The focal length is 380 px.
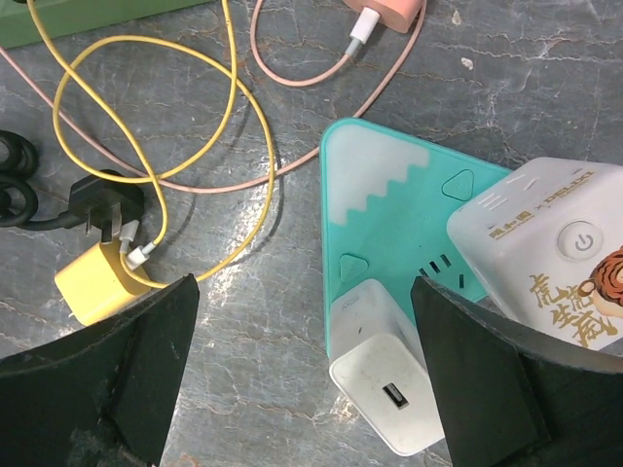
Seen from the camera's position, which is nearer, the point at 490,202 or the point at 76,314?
the point at 490,202

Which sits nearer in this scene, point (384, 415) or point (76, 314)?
point (384, 415)

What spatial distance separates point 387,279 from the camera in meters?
0.193

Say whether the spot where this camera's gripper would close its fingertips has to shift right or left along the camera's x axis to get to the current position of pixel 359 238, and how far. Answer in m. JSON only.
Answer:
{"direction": "right", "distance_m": 0.027}

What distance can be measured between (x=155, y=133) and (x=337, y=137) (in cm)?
13.6

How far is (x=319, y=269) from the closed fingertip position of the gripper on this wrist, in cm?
8.9

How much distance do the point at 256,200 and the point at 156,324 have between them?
0.140 metres

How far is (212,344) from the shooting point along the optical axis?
25.5 centimetres

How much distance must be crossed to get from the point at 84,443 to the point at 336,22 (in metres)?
0.230

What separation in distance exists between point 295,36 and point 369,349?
18.6 cm

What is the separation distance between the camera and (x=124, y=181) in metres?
0.222

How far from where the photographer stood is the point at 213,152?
24.3cm

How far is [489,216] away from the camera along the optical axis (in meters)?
0.151

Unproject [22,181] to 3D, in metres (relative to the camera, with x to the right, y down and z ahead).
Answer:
(-0.196, -0.036, 0.257)

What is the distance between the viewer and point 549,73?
20.5 cm

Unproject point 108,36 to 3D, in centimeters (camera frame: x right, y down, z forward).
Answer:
(-13.3, -13.1, 25.0)

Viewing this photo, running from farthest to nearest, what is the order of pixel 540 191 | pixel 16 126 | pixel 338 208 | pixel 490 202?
pixel 16 126
pixel 338 208
pixel 490 202
pixel 540 191

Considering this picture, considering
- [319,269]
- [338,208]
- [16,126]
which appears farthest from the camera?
[16,126]

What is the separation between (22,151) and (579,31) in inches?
13.59

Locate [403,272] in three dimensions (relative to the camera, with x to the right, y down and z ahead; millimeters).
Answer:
(47, 19, 192)

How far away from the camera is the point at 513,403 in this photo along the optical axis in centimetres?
7.8

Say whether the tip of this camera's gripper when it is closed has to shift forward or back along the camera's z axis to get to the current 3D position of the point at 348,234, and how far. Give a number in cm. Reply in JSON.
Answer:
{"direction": "forward", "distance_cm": 4.1}

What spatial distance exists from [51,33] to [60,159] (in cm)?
8.0

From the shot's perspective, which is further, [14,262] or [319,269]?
[14,262]

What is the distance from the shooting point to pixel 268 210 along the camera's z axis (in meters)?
0.240

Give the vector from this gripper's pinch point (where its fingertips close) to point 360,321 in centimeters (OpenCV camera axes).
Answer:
(2.3, 1.5, 0.9)

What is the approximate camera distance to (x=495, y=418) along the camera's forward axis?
0.086 meters
